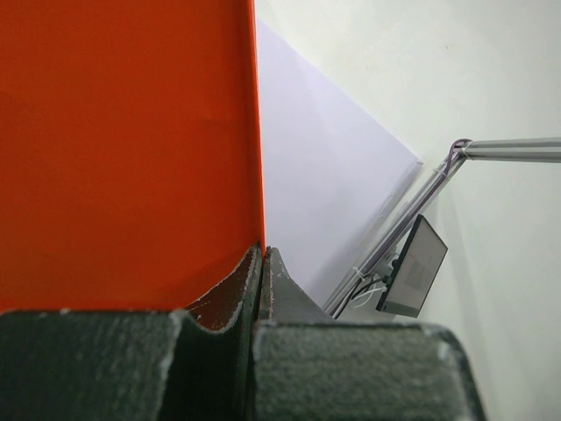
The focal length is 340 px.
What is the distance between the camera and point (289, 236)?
82.0 centimetres

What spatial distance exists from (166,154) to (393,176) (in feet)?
2.460

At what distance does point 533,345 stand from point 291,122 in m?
0.940

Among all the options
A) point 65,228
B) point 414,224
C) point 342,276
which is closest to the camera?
point 65,228

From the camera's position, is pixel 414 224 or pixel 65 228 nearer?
pixel 65 228

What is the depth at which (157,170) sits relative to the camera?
6.04 inches

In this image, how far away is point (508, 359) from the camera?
978mm

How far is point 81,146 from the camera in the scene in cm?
14.9

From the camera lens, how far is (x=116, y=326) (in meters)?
0.033

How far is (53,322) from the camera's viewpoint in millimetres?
33

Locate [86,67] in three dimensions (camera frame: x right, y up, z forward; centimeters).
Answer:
(-8.1, 6.1, 14.3)

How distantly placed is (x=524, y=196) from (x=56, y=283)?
107.3cm

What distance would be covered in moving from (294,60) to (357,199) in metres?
0.351

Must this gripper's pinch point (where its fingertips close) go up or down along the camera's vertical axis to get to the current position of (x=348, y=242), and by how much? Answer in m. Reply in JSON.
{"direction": "down", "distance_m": 0.055}

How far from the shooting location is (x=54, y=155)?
15.0 cm

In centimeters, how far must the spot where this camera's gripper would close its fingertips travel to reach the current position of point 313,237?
68.4

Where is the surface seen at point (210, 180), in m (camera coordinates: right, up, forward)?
(-0.031, 0.015, 0.155)

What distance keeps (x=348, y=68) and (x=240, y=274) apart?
2.550ft

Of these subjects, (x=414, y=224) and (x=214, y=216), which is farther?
(x=414, y=224)

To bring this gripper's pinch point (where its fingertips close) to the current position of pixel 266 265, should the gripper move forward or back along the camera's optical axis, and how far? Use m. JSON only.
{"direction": "back", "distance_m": 0.030}

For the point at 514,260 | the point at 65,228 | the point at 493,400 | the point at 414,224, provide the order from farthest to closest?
1. the point at 493,400
2. the point at 514,260
3. the point at 414,224
4. the point at 65,228

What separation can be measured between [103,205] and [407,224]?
67.7 cm

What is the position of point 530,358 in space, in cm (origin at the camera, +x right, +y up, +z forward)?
(73.1, -42.3, 98.6)

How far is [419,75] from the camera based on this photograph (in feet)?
2.619

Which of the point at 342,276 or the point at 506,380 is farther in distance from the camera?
the point at 506,380

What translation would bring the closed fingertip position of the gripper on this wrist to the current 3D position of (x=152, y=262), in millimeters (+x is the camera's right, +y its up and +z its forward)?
(-53, -5, 10)

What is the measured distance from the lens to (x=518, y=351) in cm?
97.8
